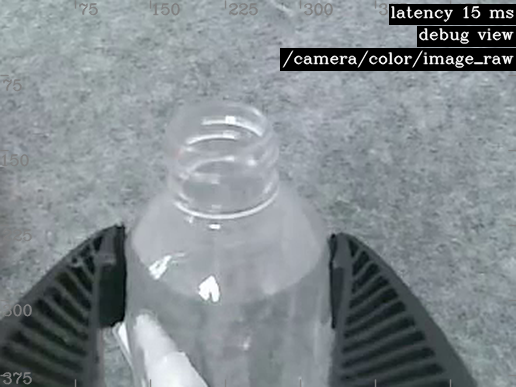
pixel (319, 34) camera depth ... 14.9 inches
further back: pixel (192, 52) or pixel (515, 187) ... pixel (192, 52)
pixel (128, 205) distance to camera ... 12.4 inches
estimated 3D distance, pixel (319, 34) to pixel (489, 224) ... 6.0 inches
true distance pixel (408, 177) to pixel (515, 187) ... 2.0 inches
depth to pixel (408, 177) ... 12.7 inches
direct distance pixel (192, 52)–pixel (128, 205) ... 4.3 inches
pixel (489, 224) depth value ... 12.0 inches
